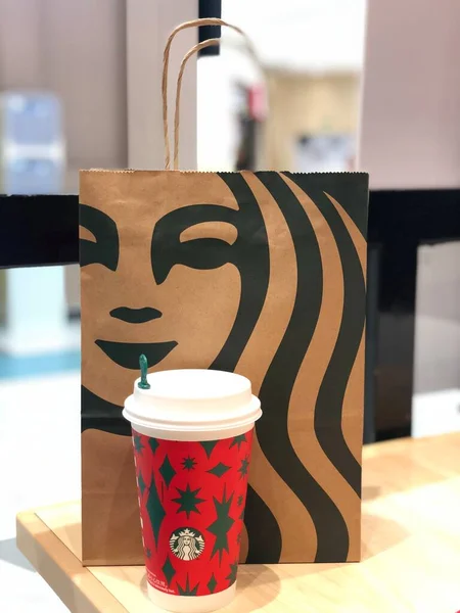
Planning a pinch grasp: is the brown paper bag narrower than the 30 centimetres finger gap? (Y/N) Y
The white plastic cup lid at pixel (192, 402), length end to end? 8.9 centimetres
Tell me how long the brown paper bag is, end to end. 39.8 centimetres
In the actual world, the white plastic cup lid at pixel (192, 402) is how far from the green stopper in lid at pixel (143, 373)? 4.4 centimetres
